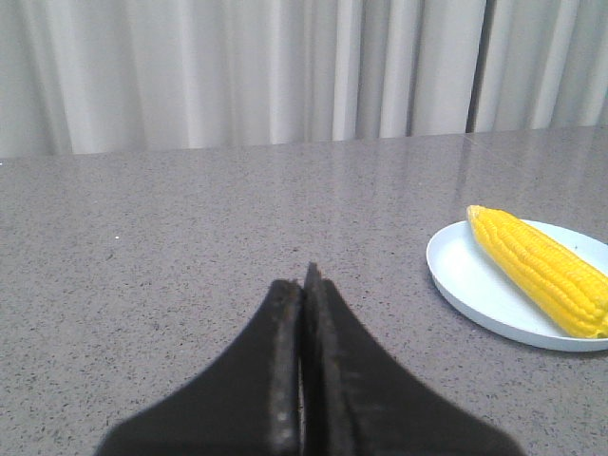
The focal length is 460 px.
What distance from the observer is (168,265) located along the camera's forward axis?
1.453ft

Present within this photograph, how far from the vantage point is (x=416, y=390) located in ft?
0.233

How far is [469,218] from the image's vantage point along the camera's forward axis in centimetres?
46.5

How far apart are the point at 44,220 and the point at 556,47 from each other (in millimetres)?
818

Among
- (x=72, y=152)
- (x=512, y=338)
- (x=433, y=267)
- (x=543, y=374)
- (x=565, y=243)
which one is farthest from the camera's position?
(x=72, y=152)

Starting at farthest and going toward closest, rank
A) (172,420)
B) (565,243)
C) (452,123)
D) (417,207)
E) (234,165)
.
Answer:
1. (452,123)
2. (234,165)
3. (417,207)
4. (565,243)
5. (172,420)

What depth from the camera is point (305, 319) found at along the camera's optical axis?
111mm

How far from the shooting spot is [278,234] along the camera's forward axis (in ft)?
1.631

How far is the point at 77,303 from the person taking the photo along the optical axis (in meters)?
0.393

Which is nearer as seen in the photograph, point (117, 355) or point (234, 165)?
point (117, 355)

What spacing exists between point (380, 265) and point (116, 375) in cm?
24.2

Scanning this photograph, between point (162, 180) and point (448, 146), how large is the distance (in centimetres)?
44.8

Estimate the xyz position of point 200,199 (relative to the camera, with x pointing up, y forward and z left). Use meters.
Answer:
(0.010, 0.578, 0.129)

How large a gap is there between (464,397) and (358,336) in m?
0.256

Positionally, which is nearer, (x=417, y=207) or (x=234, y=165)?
(x=417, y=207)

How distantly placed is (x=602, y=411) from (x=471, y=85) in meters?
0.615

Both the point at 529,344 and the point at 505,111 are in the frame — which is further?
the point at 505,111

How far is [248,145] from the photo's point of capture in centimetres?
76.3

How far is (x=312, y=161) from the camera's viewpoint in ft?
2.293

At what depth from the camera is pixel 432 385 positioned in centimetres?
32.5

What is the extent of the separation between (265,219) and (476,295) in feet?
0.779

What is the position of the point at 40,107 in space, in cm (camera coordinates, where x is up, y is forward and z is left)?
(14.9, 70.7, 39.8)

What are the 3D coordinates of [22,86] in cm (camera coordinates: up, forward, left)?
(17.5, 68.3, 41.1)
